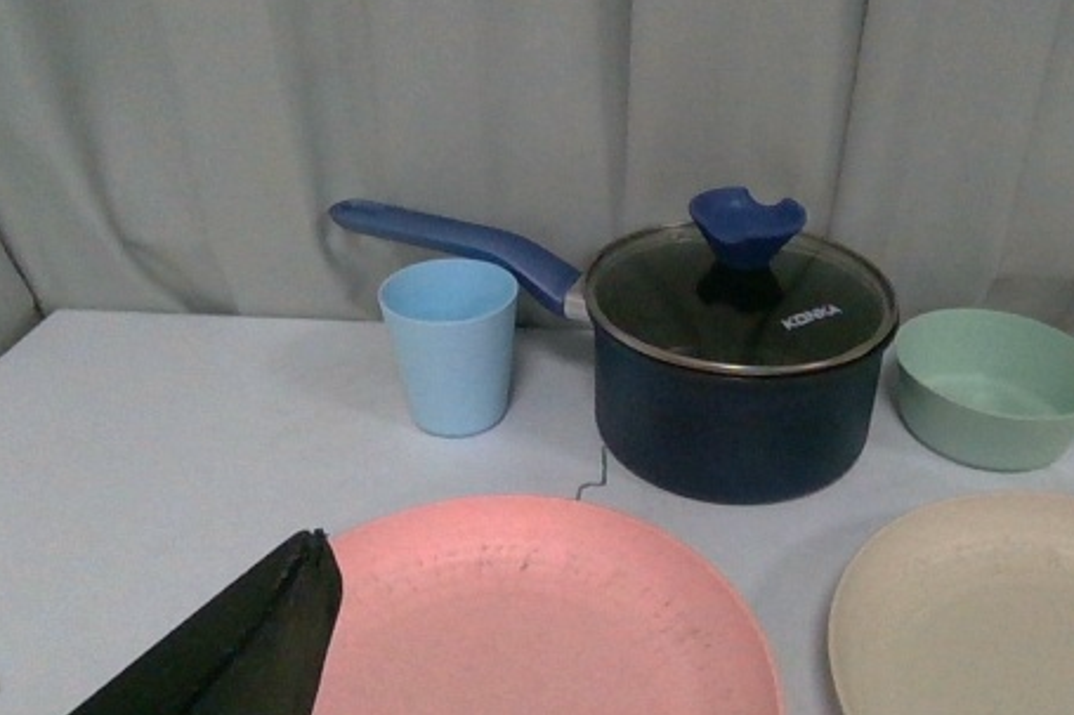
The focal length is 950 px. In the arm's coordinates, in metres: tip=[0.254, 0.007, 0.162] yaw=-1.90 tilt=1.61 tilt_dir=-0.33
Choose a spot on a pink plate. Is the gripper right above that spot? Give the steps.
Pink plate: pixel (534, 694)
Going straight down, the gripper lands: below the picture
Gap right in the picture ≈ -0.033 m
Gap up in the picture ≈ 0.198 m
Picture right, in the arm's axes = (cos(yaw), sin(yaw)) = (cos(-1.90), sin(-1.90)) = (-0.323, -0.946)
Picture up, in the arm's axes = (-sin(yaw), cos(yaw)) = (0.946, -0.323)
Move = gap right × picture right + gap up × picture up = -0.033 × (-0.323, -0.946) + 0.198 × (0.946, -0.323) = (0.198, -0.033) m
Target = tip + move = (0.254, 0.007) + (0.198, -0.033) = (0.452, -0.026) m
Length of the move = √(0.198² + (-0.033)²) = 0.201 m
Lined up (within 0.02 m)? 0.201 ≥ 0.02, so no
